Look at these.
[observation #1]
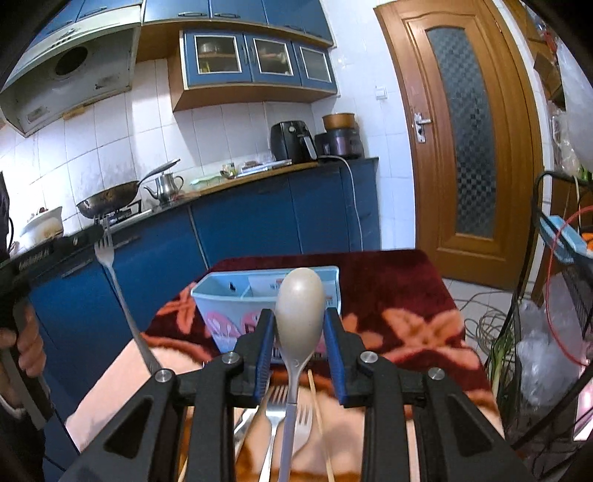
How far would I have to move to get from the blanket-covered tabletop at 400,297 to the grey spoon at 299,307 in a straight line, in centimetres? ~29.7 cm
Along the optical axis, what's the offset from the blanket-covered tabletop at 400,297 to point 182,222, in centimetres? ~37.8 cm
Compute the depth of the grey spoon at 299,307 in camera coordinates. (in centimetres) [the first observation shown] ~11.7 cm
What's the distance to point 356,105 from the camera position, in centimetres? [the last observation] ~130.4 cm
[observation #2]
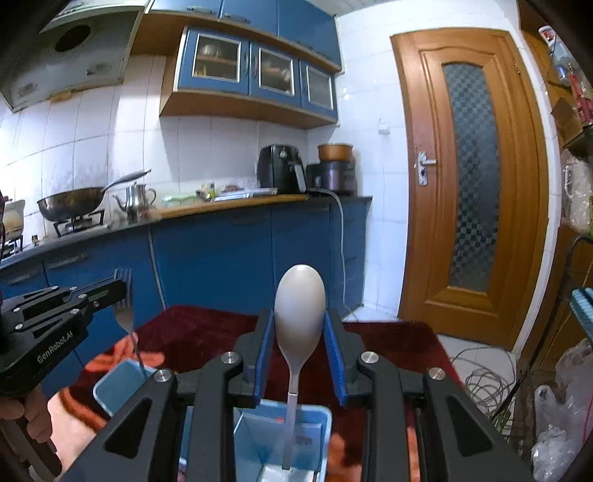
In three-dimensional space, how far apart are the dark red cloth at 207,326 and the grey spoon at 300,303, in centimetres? ~34.2 cm
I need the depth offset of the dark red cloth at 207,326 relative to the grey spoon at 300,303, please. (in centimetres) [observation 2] ~27.6 cm
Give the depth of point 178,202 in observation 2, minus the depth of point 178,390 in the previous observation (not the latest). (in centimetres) 87.9 cm
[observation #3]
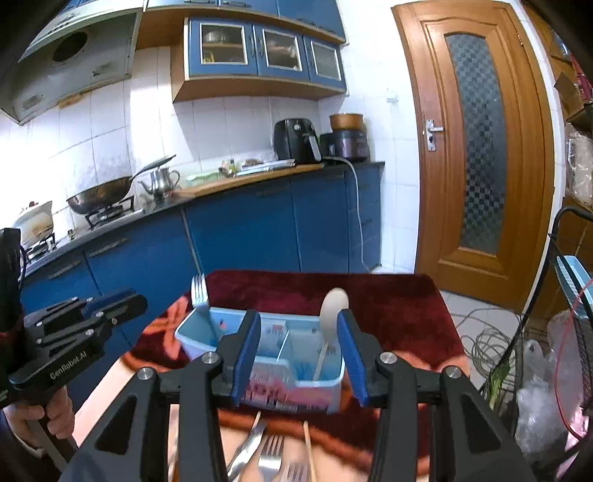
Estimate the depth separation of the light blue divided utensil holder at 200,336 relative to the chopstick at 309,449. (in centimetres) ~8.6 cm
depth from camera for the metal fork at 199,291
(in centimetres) ~27.5 cm
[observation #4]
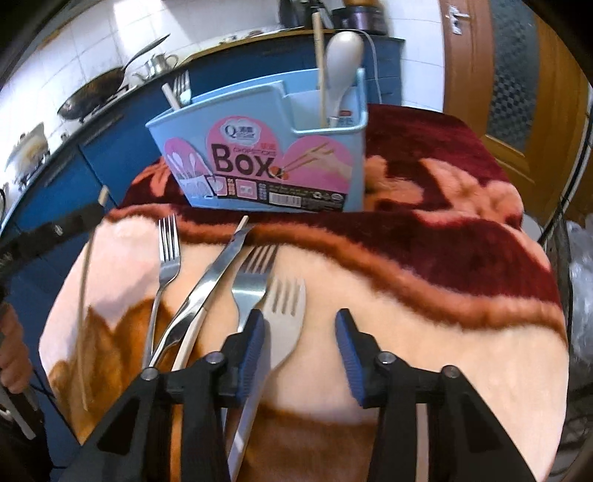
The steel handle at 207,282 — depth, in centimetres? ~14.9 cm
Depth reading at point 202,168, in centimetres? ~17.4 cm
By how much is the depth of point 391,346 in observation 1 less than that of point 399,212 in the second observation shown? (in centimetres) 97.9 cm
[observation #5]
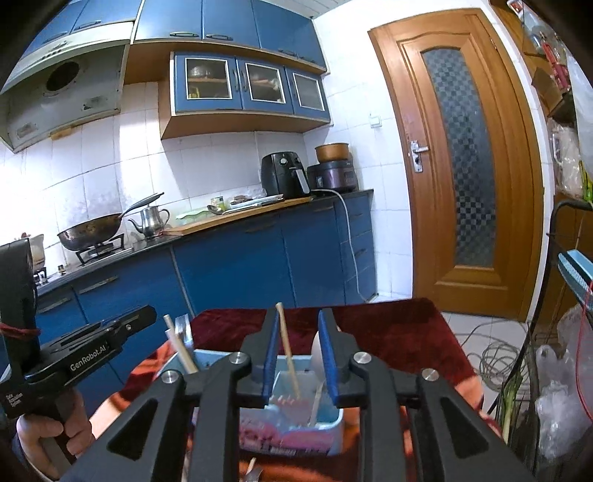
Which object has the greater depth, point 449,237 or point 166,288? Point 449,237
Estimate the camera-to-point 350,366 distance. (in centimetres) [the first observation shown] ~7.6 cm
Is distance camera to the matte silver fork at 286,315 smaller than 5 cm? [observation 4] No
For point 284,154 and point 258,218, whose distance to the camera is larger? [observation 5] Point 284,154
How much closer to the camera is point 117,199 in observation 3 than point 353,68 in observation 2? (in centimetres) 46.2 cm
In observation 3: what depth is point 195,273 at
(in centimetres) ~76.6 cm
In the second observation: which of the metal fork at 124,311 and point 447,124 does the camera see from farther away Point 447,124
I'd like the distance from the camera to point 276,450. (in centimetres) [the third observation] ~18.1 cm
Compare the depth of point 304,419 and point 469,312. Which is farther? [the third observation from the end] Point 469,312
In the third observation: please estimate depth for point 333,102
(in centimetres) ~139.9 cm
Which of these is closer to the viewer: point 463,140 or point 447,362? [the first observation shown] Point 447,362
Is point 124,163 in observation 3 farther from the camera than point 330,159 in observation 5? No
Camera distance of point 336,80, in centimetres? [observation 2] ~125.6 cm
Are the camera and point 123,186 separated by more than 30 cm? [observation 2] Yes
